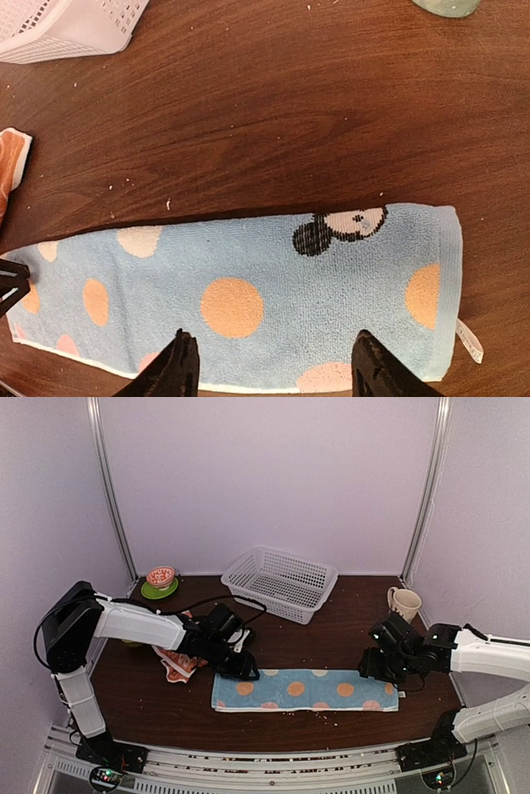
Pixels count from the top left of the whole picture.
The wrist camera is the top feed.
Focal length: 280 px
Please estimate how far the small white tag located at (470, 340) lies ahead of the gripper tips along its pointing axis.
2.8 cm.

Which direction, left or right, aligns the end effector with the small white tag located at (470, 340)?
Right.

